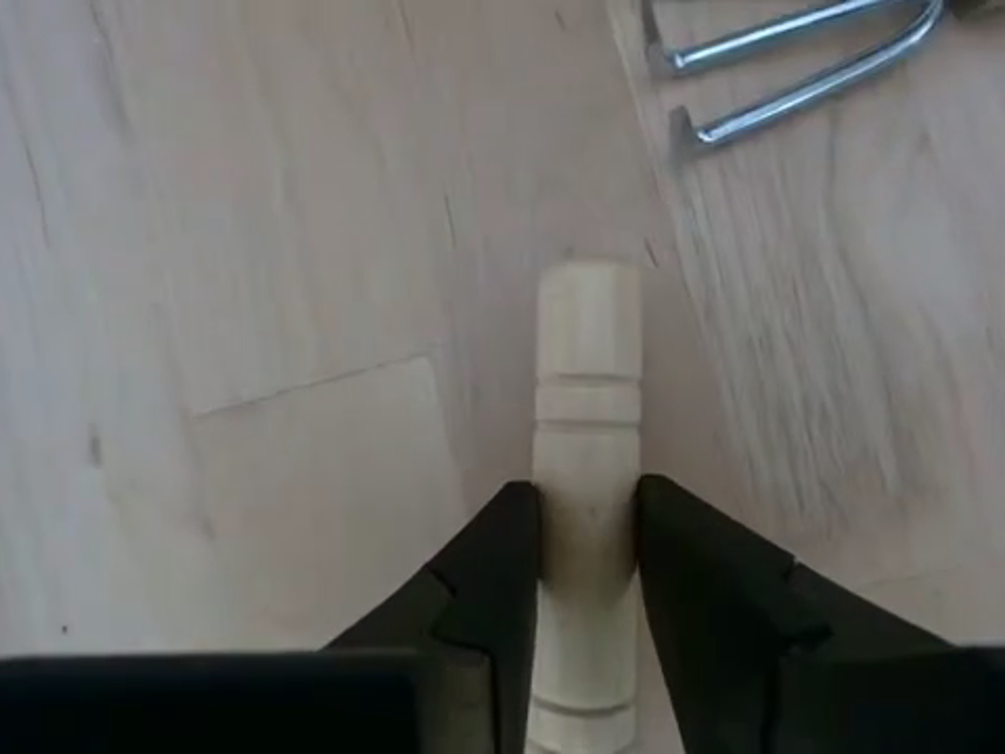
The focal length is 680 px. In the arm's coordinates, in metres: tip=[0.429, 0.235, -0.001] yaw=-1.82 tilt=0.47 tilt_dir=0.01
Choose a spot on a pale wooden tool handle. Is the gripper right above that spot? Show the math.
Pale wooden tool handle: pixel (587, 453)
Spot straight below the gripper: (579, 502)
Gap right in the picture: about 0.002 m
Gap up in the picture: about 0.008 m
Picture right, in the arm's axes = (cos(yaw), sin(yaw)) = (cos(-1.82), sin(-1.82)) = (-0.247, -0.969)
Picture up, in the arm's axes = (-sin(yaw), cos(yaw)) = (0.969, -0.247)
Move = gap right * picture right + gap up * picture up = 0.002 * (-0.247, -0.969) + 0.008 * (0.969, -0.247) = (0.007, -0.004) m
Goal = tip + move = (0.429, 0.235) + (0.007, -0.004) = (0.436, 0.231) m
Length of the move = sqrt(0.007^2 + (-0.004)^2) = 0.008 m
Lined up (within 0.02 m)? 0.008 < 0.02, so yes
